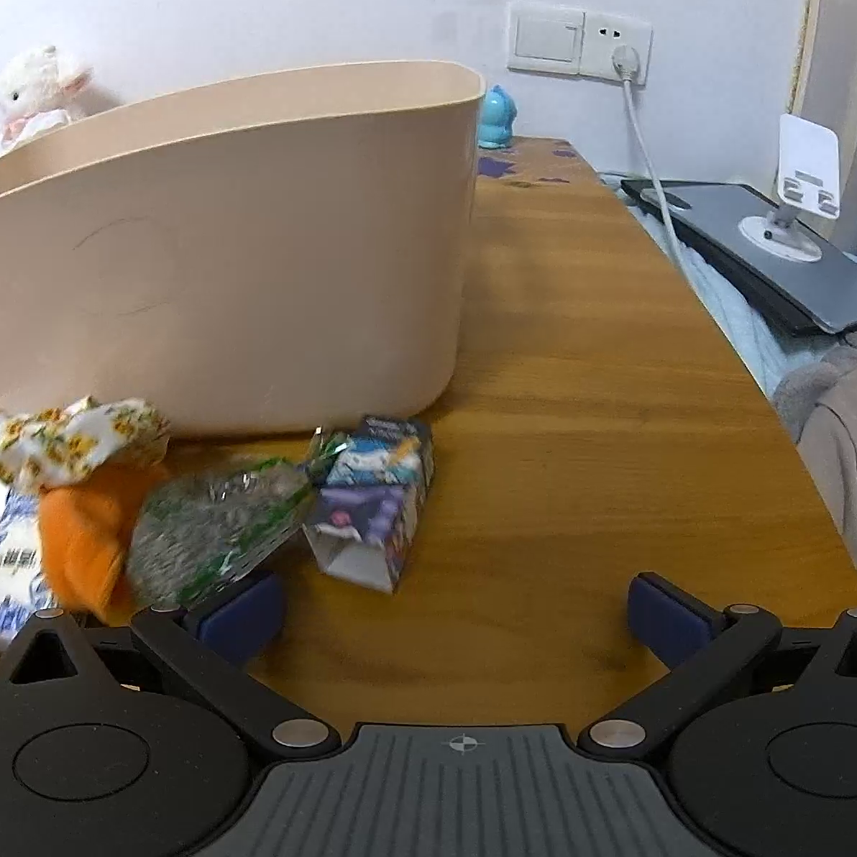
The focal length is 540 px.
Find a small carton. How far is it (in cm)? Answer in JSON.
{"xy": [364, 518], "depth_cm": 14.7}
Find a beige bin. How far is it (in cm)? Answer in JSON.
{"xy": [244, 254], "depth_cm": 13.3}
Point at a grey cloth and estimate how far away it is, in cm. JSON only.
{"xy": [799, 391], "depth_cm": 34.2}
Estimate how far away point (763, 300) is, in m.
0.410
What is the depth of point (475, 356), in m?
0.237
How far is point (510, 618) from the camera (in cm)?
15.1
